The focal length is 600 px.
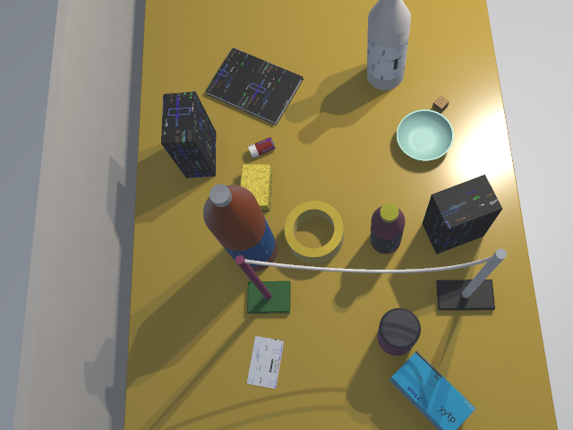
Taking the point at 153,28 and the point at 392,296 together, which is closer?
the point at 392,296

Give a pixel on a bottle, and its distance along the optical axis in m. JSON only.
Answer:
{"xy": [387, 228], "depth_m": 1.006}

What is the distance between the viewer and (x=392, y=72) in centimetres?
117.2

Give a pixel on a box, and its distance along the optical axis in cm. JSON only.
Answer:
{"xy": [460, 213], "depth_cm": 97.0}

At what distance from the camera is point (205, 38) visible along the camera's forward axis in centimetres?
132.6

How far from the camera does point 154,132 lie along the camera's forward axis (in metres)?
1.267

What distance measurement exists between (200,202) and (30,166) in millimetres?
1070

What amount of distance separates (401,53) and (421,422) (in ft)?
2.180

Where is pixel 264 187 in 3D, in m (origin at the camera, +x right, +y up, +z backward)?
(-0.042, 0.053, -1.160)

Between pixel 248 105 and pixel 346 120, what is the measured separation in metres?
0.206

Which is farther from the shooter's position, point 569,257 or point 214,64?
point 569,257

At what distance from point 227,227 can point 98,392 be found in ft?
1.446

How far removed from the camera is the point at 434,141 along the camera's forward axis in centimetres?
118.3

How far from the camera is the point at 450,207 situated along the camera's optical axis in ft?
3.200

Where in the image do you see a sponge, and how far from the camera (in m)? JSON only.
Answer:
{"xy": [258, 183], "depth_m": 1.164}

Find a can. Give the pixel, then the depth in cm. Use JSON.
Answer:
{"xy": [398, 331], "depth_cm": 96.1}

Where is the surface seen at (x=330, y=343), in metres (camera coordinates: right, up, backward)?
(0.080, -0.233, -1.088)

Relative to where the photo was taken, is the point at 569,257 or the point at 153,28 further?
the point at 569,257

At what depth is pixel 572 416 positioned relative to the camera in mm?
1586

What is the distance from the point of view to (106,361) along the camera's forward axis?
3.762ft

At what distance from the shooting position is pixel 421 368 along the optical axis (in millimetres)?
980
